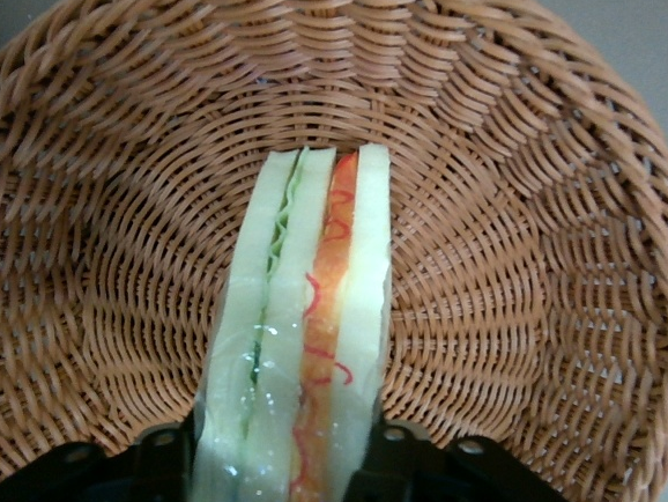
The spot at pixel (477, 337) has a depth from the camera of 20.0 centimeters.
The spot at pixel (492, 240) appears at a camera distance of 19.0 centimeters.
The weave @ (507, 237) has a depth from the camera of 19.1 centimeters.
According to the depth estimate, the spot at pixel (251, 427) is 12.0 centimeters from the camera.
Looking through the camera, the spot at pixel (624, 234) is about 15.7 centimeters away.
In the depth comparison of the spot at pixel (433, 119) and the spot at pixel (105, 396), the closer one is the spot at pixel (433, 119).
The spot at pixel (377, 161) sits 17.1 centimeters from the camera.
